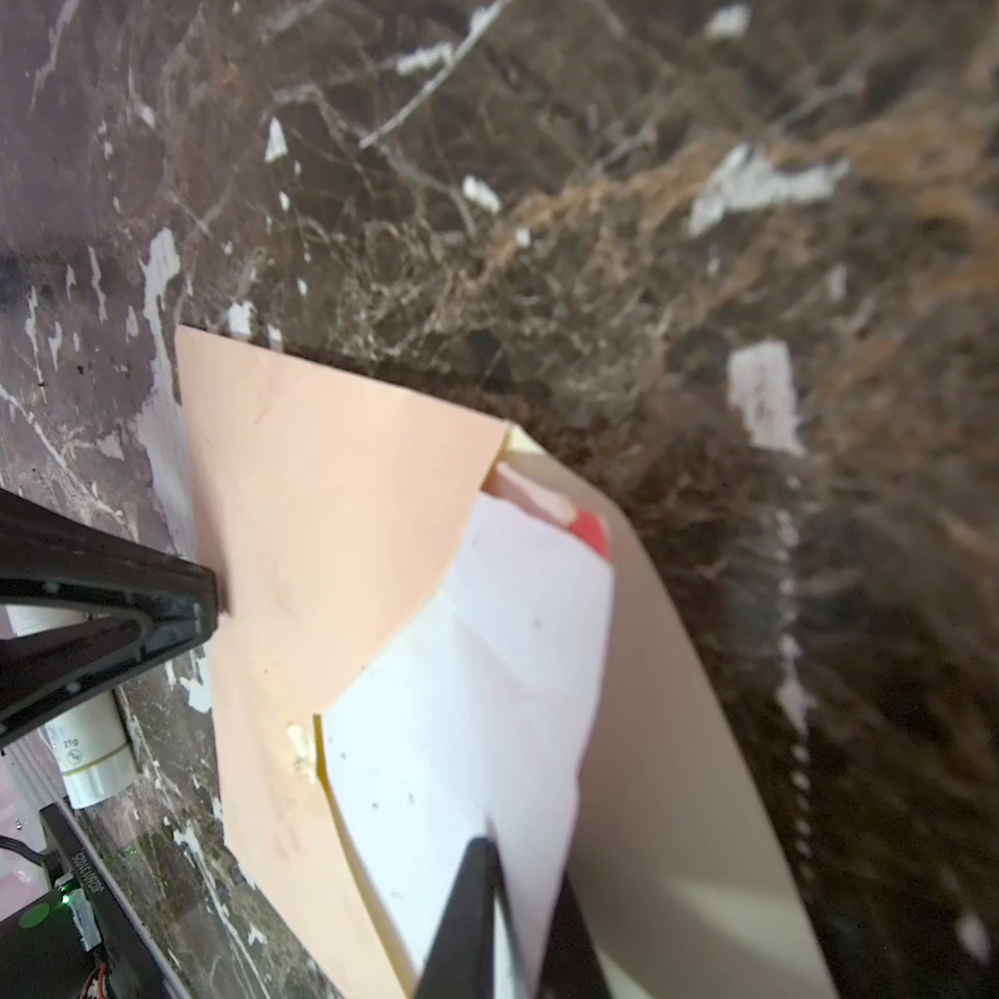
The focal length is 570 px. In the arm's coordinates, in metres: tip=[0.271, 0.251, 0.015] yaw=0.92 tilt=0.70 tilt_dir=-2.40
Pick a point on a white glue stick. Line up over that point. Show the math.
White glue stick: pixel (85, 735)
Where the gripper would land: (502, 817)
Error right in the picture: about -0.216 m
Error up in the picture: about -0.096 m (as if seen from straight overhead; perspective puts the point's pixel above the landing spot)
Picture right, in the arm's axes = (cos(yaw), sin(yaw)) = (cos(0.92), sin(0.92)) = (0.606, 0.796)
Picture up, in the arm's axes = (-sin(yaw), cos(yaw)) = (-0.796, 0.606)
Move = error right * picture right + error up * picture up = -0.216 * (0.606, 0.796) + (-0.096) * (-0.796, 0.606) = (-0.054, -0.230) m
New position = tip + move = (0.271, 0.251) + (-0.054, -0.230) = (0.217, 0.021) m
Length of the move = sqrt((-0.054)^2 + (-0.230)^2) = 0.236 m
Lined up already (within 0.02 m)? 0.236 >= 0.02, so no
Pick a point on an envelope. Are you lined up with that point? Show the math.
Envelope: pixel (345, 474)
Where the gripper would land: (502, 817)
Error right in the picture: about -0.042 m
Error up in the picture: about 0.046 m
Picture right, in the arm's axes = (cos(yaw), sin(yaw)) = (cos(0.92), sin(0.92)) = (0.606, 0.796)
Picture up, in the arm's axes = (-sin(yaw), cos(yaw)) = (-0.796, 0.606)
Move = error right * picture right + error up * picture up = -0.042 * (0.606, 0.796) + 0.046 * (-0.796, 0.606) = (-0.062, -0.006) m
New position = tip + move = (0.271, 0.251) + (-0.062, -0.006) = (0.209, 0.245) m
Length of the move = sqrt((-0.062)^2 + (-0.006)^2) = 0.062 m
Lined up (within 0.02 m)? 0.062 >= 0.02, so no
